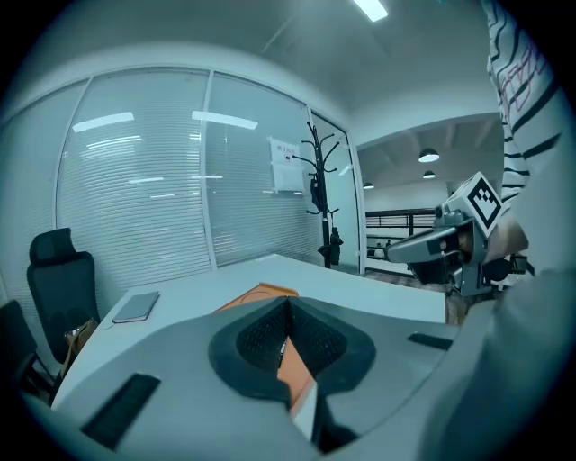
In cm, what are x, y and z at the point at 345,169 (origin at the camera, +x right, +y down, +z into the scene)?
(88.6, -92.8, 188.5)

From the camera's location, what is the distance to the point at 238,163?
0.91 metres

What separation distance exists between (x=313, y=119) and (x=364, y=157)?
1778mm

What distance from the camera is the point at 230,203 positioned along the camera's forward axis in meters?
0.90

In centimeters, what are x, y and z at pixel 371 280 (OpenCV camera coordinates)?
(34.0, 20.3, 48.1)

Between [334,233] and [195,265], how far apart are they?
978 mm

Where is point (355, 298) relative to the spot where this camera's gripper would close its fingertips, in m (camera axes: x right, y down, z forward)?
(0.220, 0.173, 0.285)

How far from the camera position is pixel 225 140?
2.751 feet

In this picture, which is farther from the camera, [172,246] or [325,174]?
[325,174]

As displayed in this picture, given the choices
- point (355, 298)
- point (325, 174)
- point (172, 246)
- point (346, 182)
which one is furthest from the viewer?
point (346, 182)

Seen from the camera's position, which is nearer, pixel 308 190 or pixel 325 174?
pixel 308 190

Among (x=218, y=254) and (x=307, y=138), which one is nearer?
(x=218, y=254)

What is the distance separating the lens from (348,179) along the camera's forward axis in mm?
1940

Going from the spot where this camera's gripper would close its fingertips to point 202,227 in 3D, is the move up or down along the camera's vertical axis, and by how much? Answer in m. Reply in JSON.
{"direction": "up", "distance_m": 0.072}

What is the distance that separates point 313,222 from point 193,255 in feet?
3.57

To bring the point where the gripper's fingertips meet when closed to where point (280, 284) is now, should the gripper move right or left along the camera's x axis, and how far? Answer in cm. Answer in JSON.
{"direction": "left", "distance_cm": 3.7}

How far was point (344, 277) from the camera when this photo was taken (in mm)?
549

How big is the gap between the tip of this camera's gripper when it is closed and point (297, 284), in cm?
47.9

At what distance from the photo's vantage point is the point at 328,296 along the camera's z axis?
437mm

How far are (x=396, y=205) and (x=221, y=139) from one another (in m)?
3.33

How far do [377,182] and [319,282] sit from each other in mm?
3092

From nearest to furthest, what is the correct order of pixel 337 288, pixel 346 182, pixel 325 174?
pixel 337 288, pixel 325 174, pixel 346 182

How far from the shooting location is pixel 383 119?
149.9 cm

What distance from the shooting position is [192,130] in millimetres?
691

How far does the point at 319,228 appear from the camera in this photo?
4.712 feet

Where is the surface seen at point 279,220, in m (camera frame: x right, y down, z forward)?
(-0.065, -0.085, 1.132)

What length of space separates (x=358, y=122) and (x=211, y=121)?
2.33 meters
